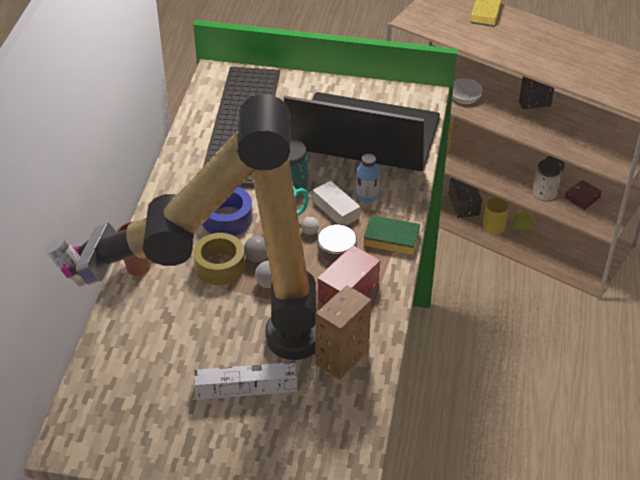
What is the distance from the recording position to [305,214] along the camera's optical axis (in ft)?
8.462

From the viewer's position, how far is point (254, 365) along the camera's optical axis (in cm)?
221.9

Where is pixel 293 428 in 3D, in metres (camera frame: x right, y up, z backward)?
(-0.050, -0.354, -2.172)

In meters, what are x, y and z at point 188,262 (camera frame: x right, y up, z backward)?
(-0.281, -0.048, -2.475)

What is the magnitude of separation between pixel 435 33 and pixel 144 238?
1.541 meters

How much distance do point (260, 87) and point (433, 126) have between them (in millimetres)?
445

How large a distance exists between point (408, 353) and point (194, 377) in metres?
1.275

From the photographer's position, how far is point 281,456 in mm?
2127

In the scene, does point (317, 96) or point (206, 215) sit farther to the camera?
point (317, 96)

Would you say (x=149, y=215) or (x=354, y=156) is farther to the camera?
(x=354, y=156)

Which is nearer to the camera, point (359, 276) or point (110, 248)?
point (110, 248)

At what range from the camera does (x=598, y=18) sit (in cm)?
457.1

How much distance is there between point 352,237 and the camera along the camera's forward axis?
8.133 feet

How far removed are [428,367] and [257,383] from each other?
1217 mm

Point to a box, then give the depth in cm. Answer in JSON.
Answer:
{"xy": [245, 380], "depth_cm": 219.4}

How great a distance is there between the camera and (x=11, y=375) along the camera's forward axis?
2282 mm

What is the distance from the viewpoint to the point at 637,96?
309.1 cm

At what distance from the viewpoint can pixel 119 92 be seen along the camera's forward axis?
2.716 m
